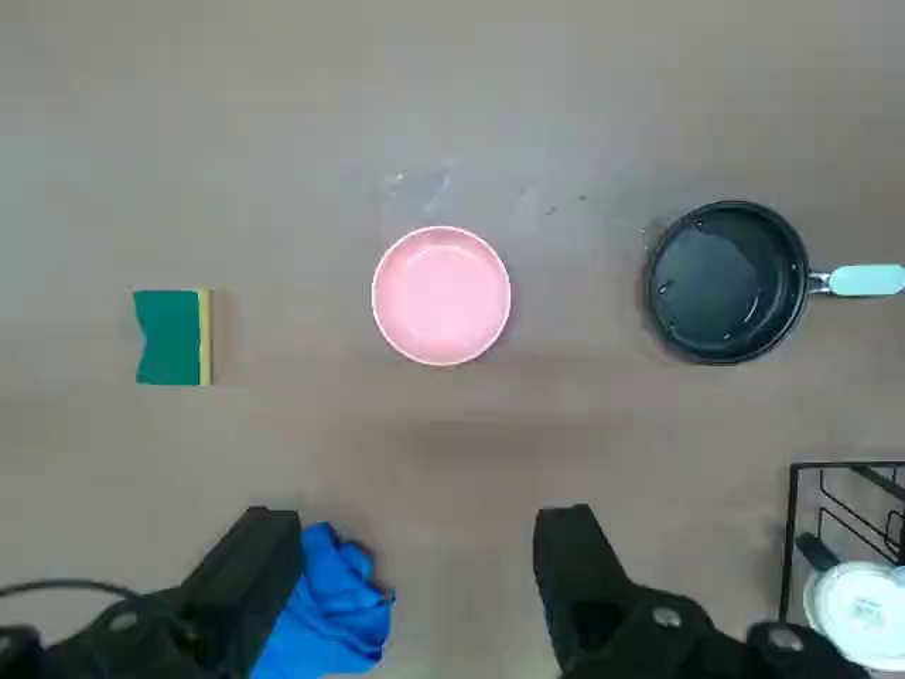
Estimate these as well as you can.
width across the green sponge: 67 mm
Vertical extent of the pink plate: 37 mm
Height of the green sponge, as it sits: 29 mm
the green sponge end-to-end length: 98 mm
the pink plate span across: 135 mm
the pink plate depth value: 568 mm
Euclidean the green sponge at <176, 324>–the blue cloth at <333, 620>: 366 mm
